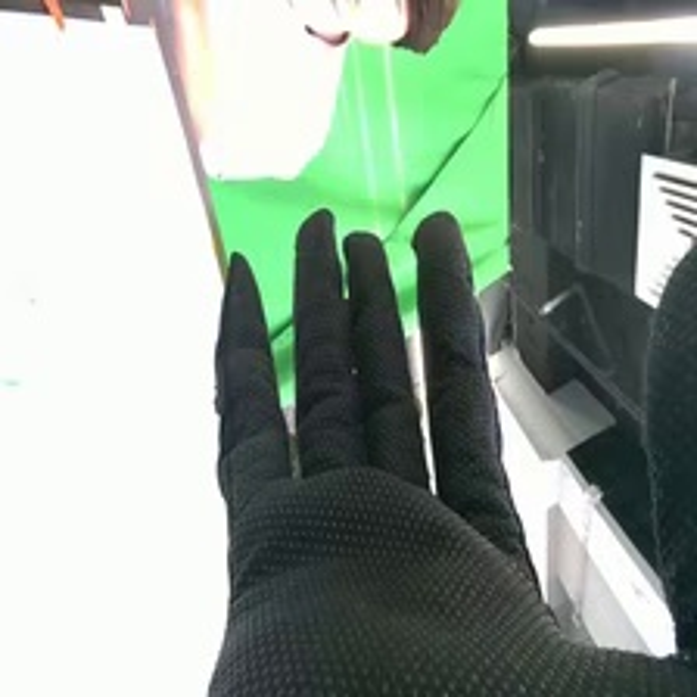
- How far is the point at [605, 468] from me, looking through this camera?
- 243 cm
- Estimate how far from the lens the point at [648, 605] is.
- 202 cm
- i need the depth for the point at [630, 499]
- 229 cm
